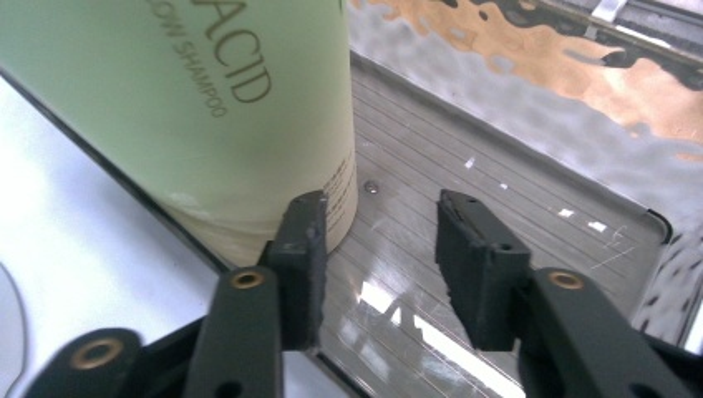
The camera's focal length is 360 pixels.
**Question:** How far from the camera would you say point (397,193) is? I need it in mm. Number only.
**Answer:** 188

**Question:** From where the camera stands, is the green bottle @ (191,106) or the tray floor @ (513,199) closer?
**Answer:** green bottle

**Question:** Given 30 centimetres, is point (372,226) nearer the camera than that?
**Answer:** Yes.

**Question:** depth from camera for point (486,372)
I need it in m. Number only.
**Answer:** 0.149

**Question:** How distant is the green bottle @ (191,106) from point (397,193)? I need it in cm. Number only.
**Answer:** 13.1

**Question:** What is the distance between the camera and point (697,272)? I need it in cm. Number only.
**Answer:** 13.8

